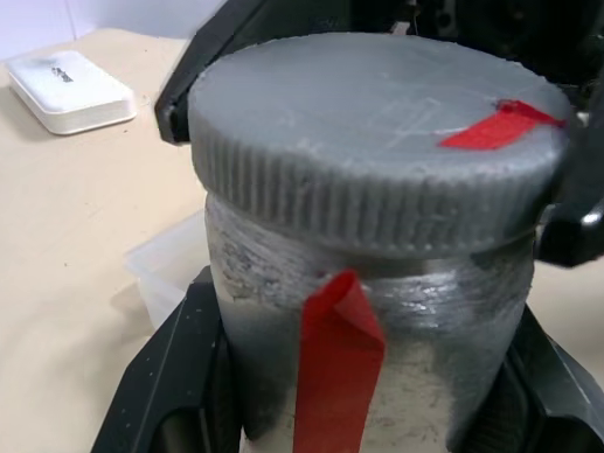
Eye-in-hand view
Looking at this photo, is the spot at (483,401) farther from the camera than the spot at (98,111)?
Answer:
No.
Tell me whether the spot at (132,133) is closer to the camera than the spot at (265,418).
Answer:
No.
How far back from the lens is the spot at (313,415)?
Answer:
In camera coordinates, the spot at (313,415) has a depth of 6.0 cm.
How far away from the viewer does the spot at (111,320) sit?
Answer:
The camera sees the spot at (111,320) at a depth of 23.7 cm.
